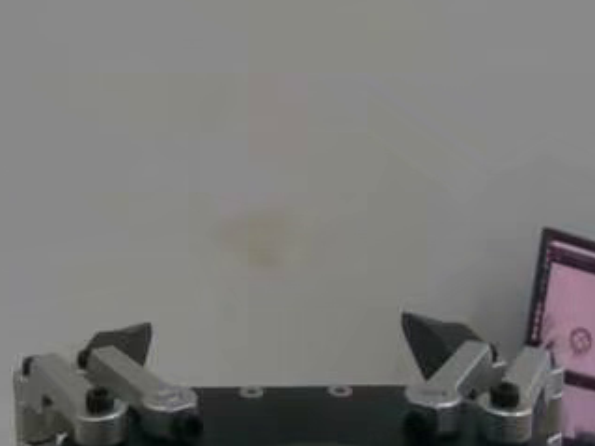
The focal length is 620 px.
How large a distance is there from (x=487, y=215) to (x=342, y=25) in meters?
0.303

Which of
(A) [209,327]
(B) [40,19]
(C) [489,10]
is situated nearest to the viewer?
(B) [40,19]

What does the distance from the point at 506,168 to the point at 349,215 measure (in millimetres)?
221

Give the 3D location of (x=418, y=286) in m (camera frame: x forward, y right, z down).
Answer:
(0.780, 0.148, 0.078)

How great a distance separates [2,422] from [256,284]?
1.021 ft

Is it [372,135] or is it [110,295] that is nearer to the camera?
[110,295]

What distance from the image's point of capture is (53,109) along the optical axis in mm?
640

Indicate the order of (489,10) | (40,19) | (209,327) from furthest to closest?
(489,10), (209,327), (40,19)

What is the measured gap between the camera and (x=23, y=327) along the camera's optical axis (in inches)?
25.50

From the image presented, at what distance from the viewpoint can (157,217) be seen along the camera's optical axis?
680 millimetres

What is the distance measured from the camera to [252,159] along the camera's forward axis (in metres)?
0.706

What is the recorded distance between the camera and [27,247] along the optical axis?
0.644 m

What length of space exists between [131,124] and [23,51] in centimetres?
13.7

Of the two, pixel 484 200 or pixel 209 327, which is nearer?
pixel 209 327

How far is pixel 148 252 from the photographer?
0.679 meters

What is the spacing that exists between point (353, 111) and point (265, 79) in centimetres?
11.3

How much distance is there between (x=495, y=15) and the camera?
0.780 meters

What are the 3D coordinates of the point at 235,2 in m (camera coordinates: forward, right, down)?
(0.686, -0.071, -0.251)

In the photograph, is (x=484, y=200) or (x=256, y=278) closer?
(x=256, y=278)

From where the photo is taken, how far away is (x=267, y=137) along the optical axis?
709mm

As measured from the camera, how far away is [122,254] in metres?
0.671

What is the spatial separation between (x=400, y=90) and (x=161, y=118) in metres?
0.291

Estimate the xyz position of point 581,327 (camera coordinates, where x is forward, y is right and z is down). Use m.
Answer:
(0.740, 0.326, 0.120)
